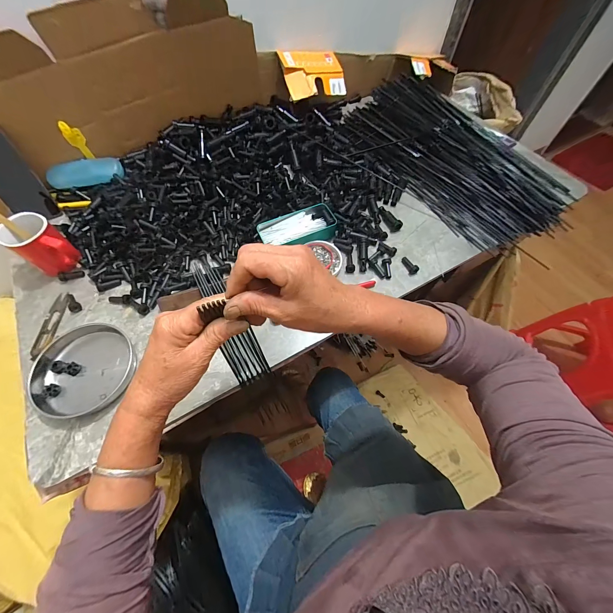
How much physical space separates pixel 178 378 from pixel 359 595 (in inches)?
10.25

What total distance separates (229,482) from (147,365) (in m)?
0.425

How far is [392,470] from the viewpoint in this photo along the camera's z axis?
553 mm

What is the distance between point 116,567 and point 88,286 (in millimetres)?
464

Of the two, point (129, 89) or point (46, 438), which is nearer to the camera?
point (46, 438)

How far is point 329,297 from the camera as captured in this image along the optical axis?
0.786 ft

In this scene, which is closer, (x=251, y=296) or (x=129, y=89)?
(x=251, y=296)

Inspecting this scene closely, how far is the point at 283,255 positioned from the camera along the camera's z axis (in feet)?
0.739

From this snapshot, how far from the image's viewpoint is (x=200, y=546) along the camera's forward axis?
803mm

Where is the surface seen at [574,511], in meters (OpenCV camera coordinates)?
(0.171, 0.131, 0.176)

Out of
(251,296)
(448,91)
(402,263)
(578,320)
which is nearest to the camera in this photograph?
(251,296)

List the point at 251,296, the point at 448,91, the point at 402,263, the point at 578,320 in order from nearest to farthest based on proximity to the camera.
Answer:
the point at 251,296 < the point at 402,263 < the point at 448,91 < the point at 578,320

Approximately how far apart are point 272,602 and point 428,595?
1.182 feet

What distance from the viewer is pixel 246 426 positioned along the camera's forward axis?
114.3 cm

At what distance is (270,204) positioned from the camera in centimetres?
59.6

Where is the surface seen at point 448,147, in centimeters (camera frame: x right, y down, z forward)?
(34.5, -38.7, 67.4)

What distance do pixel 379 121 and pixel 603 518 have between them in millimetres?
872

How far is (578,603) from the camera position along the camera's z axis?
0.144 meters

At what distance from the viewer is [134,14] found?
49.2 cm

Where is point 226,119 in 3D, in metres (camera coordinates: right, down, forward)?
(-0.204, -0.479, 0.707)

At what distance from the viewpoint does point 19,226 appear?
501 mm

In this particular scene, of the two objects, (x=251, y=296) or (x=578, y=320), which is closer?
(x=251, y=296)

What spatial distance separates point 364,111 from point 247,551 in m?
1.063
